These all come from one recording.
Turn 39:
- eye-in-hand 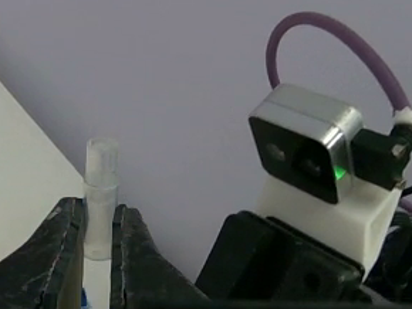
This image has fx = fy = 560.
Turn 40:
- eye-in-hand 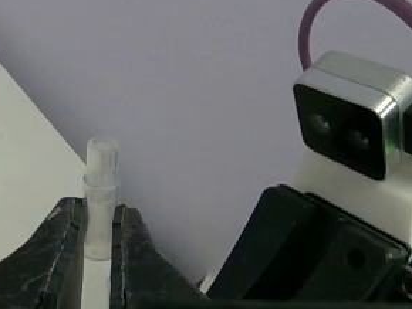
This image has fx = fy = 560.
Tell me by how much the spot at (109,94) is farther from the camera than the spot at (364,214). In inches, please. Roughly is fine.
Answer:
21 in
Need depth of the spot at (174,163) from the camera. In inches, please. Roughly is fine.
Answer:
31 in
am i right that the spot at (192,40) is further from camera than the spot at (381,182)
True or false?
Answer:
true
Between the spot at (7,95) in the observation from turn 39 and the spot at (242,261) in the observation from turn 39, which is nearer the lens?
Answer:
the spot at (242,261) in the observation from turn 39
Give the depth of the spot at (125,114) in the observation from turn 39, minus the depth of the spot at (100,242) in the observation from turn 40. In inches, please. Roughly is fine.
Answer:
26 in
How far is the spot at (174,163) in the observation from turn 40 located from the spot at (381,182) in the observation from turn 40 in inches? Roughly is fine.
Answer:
22 in
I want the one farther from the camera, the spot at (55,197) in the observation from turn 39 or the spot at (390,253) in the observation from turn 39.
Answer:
the spot at (55,197) in the observation from turn 39
